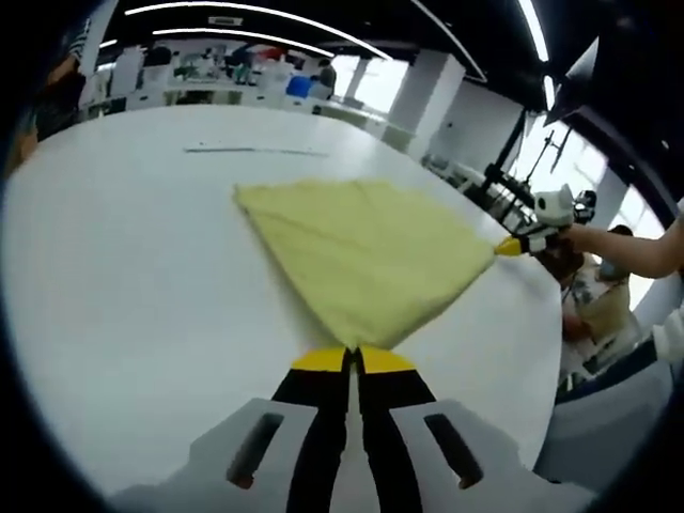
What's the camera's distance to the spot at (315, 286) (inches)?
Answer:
~6.4 in
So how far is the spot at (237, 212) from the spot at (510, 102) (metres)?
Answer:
~5.239 m
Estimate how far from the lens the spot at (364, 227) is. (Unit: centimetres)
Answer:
~25.2 cm
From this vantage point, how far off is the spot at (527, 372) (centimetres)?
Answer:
~16.4 cm
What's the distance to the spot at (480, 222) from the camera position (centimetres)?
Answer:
~49.1 cm
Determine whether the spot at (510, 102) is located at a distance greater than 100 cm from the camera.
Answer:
yes
